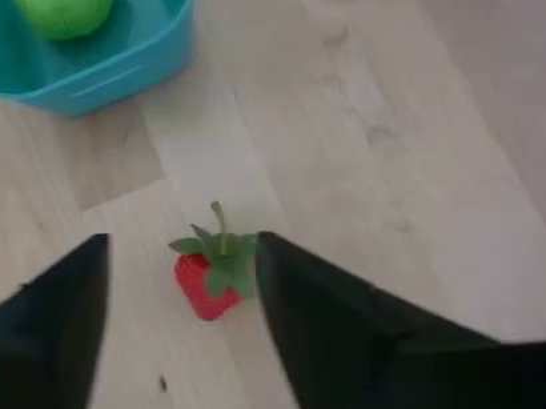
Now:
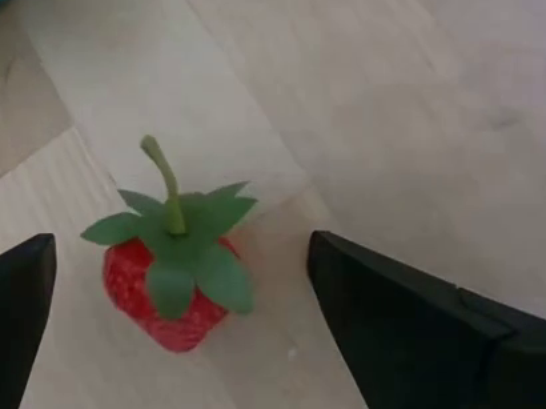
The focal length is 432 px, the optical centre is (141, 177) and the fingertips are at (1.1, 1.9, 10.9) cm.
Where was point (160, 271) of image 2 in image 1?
[211, 273]
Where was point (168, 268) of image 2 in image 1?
[216, 272]
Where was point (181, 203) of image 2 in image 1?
[225, 238]
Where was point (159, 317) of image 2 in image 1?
[204, 297]
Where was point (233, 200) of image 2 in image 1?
[250, 243]
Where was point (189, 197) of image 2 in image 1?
[229, 236]
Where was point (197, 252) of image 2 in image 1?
[232, 266]
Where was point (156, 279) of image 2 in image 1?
[208, 277]
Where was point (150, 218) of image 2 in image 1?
[209, 244]
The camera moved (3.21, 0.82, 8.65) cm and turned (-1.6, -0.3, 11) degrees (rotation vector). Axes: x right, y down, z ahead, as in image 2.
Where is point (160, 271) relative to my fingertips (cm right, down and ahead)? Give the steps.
In image 1: (211, 273)
Lens distortion: small
Corrected for the turn = (211, 273) rotated by (1.6, 0.3, -11) degrees = (229, 245)
Parallax in x = 229 - 160 = 69 px
Pixels from centre = 229 - 141 = 88 px
Depth = (focal length · move right - pixels from centre · move ahead) / parallax = (432 · 3.21 - 88 · 8.65) / 69 = (1386.72 - 761.2) / 69 = 625.52 / 69 = 9.1 cm
Right of the camera = (x - centre x) · depth / focal length = (160 - 141) · 9.1 / 432 = 0.4 cm
Down from the camera = (y - centre y) · depth / focal length = (271 - 177) · 9.1 / 432 = 2.0 cm
Offset = (right, down, depth) - fingertips = (0.4, 2.0, 9.1) - (1.1, 1.9, 10.9) = (-0.7, 0.1, -1.8) cm
Would the fingertips close on that exact spot? yes
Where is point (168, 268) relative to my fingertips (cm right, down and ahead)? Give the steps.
In image 1: (216, 272)
Lens distortion: small
Corrected for the turn = (216, 272) rotated by (1.6, 0.3, -11) degrees = (233, 243)
Parallax in x = 233 - 168 = 65 px
Pixels from centre = 233 - 141 = 92 px
Depth = (focal length · move right - pixels from centre · move ahead) / parallax = (432 · 3.21 - 92 · 8.65) / 65 = (1386.72 - 795.8) / 65 = 590.92 / 65 = 9.1 cm
Right of the camera = (x - centre x) · depth / focal length = (168 - 141) · 9.1 / 432 = 0.6 cm
Down from the camera = (y - centre y) · depth / focal length = (268 - 177) · 9.1 / 432 = 1.9 cm
Offset = (right, down, depth) - fingertips = (0.6, 1.9, 9.1) - (1.1, 1.9, 10.9) = (-0.5, 0.0, -1.8) cm
Would the fingertips close on that exact spot? yes
